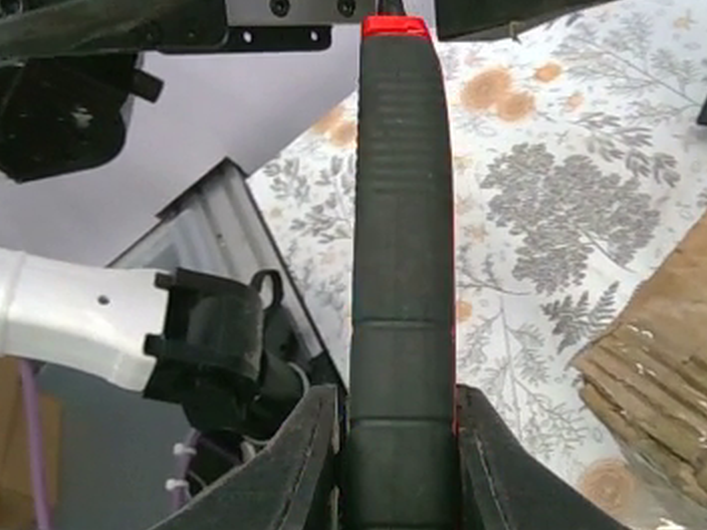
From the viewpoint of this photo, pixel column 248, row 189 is 778 millimeters away.
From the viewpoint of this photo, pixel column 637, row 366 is 237 millimeters away.
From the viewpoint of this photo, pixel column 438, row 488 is 113 millimeters away.
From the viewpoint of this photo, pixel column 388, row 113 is 136 millimeters away.
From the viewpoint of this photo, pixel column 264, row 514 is 86 millimeters away.
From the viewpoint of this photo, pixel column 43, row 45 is 157 millimeters away.
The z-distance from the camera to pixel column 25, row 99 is 301 millimeters.
